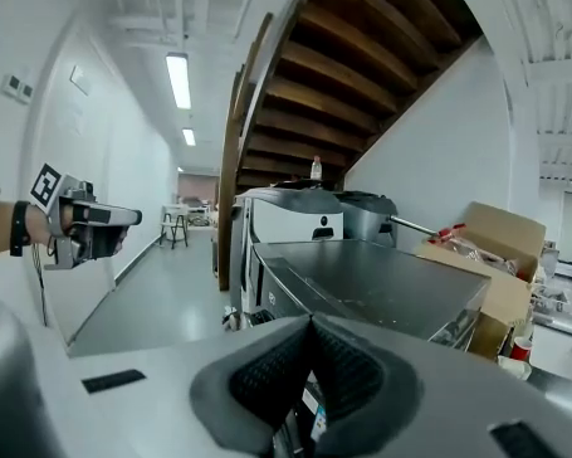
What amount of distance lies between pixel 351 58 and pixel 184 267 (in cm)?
294.5

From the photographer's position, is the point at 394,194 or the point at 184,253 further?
the point at 184,253

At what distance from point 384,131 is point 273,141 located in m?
1.068

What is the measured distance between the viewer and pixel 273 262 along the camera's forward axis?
50.3 cm

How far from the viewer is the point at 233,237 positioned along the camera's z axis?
4.152ft

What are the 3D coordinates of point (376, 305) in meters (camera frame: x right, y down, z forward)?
(0.153, 0.134, 0.293)

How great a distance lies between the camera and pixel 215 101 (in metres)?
2.538

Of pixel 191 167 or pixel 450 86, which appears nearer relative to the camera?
pixel 450 86

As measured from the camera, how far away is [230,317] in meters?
1.396

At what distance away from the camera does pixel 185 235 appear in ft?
11.915

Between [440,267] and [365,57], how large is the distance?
140.1cm

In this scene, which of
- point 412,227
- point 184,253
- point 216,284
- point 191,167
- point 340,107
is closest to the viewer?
point 412,227

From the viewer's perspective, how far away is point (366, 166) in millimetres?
1823

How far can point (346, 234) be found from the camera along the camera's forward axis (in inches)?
54.36

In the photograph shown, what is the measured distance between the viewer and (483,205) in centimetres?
87.9

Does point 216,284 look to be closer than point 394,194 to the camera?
No

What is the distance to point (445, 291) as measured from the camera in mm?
318

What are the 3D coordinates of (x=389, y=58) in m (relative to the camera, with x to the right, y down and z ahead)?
(0.704, -1.248, 0.950)

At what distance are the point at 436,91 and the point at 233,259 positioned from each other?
81.45 inches

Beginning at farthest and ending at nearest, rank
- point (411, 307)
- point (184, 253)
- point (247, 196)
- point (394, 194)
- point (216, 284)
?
point (184, 253) > point (216, 284) > point (394, 194) > point (247, 196) > point (411, 307)

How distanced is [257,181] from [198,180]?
2.646m

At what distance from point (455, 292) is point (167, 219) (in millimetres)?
4214

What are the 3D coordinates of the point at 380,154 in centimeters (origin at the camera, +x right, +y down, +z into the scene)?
(92.2, -74.8, 164.9)
